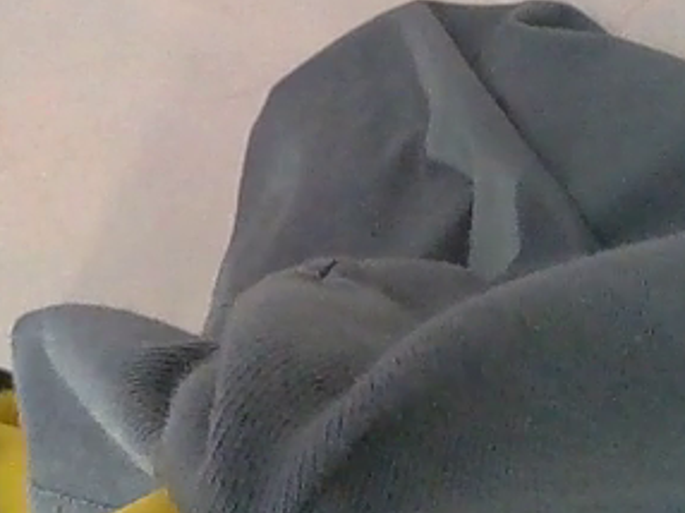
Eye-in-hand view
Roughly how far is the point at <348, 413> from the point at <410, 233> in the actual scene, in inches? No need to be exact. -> Somewhere around 10 in.
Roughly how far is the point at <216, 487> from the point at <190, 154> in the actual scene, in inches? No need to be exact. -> Somewhere around 15 in.
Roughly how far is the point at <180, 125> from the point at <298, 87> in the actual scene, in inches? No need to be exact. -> Somewhere around 3 in.
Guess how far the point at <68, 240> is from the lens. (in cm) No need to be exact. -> The camera is 47 cm from the point at <68, 240>.
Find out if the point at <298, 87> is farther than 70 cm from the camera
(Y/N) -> N
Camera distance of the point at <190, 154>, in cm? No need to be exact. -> I'd estimate 44 cm.
